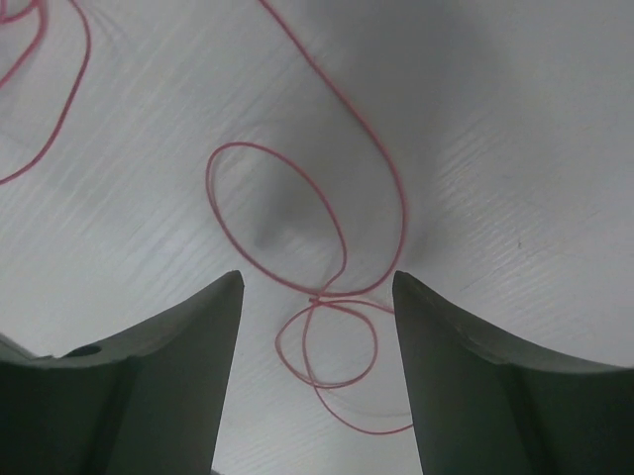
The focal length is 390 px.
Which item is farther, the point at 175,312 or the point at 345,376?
the point at 345,376

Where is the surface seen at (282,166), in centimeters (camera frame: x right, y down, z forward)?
(-1.6, -2.7, 14.6)

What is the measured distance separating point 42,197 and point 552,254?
210 mm

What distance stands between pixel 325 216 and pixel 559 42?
0.313ft

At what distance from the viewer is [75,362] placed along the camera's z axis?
6.1 centimetres

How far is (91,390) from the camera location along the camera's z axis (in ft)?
0.170

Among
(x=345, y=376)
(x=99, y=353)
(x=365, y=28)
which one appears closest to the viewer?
(x=99, y=353)

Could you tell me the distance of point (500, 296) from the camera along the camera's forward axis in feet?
0.548

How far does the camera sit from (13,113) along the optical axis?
0.142 m

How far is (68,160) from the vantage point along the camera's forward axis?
0.150 m

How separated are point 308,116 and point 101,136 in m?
0.079

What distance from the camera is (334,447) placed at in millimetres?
226

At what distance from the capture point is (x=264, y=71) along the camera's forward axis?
5.15 inches

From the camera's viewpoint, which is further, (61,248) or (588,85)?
(61,248)

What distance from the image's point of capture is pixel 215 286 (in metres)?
0.127

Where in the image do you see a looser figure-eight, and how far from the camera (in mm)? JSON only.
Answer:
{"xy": [319, 295], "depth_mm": 174}

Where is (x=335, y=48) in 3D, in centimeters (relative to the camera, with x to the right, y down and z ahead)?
(0.4, -6.2, 12.6)

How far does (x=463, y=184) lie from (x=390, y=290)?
5.4cm
